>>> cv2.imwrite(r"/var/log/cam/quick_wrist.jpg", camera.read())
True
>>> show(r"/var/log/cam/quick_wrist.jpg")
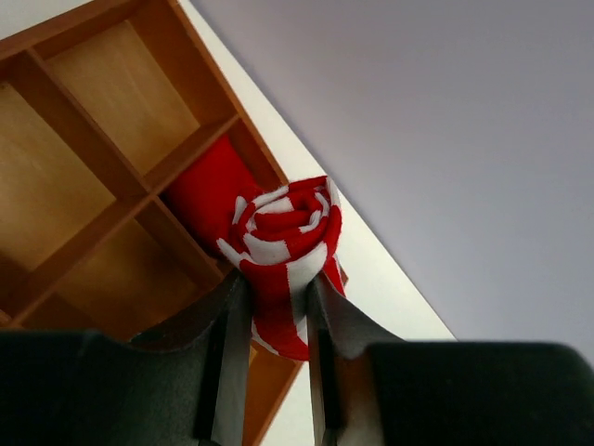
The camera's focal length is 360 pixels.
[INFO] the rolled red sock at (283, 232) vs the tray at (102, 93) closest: rolled red sock
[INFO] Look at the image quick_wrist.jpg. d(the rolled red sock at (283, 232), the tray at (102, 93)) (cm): 17.0
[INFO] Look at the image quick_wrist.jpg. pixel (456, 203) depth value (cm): 36.0
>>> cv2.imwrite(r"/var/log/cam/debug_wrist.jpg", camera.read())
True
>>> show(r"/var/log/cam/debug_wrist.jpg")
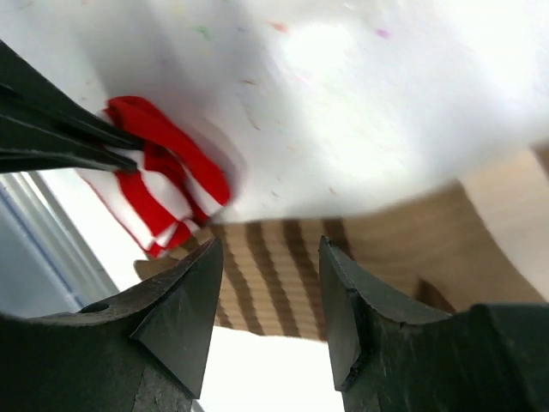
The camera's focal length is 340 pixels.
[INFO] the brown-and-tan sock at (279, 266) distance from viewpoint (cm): 18.0
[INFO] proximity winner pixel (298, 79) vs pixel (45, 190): pixel (298, 79)
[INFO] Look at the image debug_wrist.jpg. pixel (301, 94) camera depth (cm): 14.2
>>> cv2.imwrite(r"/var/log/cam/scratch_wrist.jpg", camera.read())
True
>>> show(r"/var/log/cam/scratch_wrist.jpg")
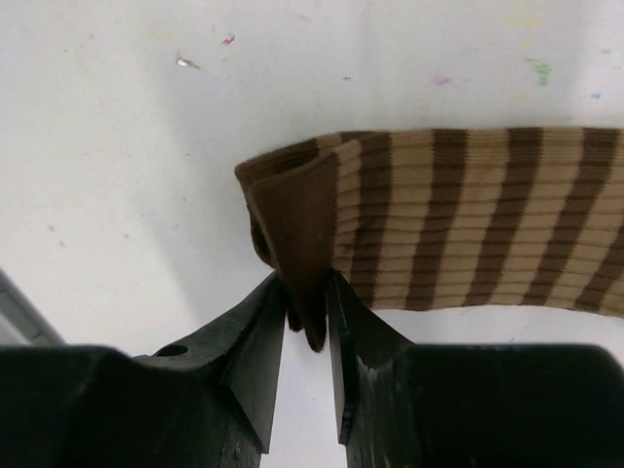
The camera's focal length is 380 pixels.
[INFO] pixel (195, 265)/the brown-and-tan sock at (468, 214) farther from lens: pixel (195, 265)
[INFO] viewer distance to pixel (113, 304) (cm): 17.2
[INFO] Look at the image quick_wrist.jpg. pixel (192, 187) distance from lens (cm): 22.2
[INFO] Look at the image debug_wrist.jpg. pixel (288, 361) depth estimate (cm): 22.5
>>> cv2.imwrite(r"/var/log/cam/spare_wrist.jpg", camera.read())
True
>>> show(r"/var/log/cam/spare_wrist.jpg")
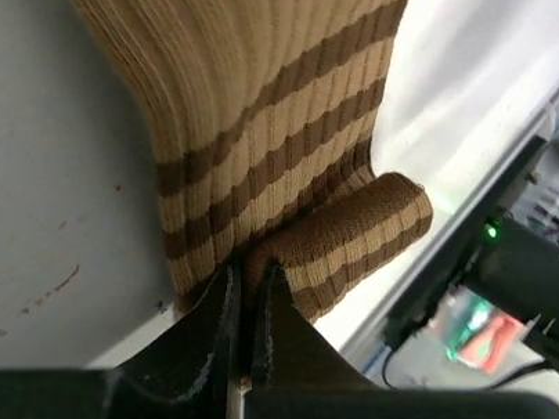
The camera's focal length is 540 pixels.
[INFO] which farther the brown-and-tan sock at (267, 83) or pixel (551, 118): pixel (551, 118)
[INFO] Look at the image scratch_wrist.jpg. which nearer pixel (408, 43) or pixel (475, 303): pixel (408, 43)
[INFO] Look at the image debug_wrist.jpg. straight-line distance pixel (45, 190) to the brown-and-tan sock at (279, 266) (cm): 22.8
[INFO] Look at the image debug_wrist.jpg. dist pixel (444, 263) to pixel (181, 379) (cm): 10.6
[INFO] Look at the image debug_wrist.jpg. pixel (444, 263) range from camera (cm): 13.6
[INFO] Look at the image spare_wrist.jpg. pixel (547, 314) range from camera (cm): 35.7
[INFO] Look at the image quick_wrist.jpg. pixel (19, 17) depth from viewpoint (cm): 19.0
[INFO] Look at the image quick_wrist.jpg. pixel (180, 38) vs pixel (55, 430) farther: pixel (180, 38)
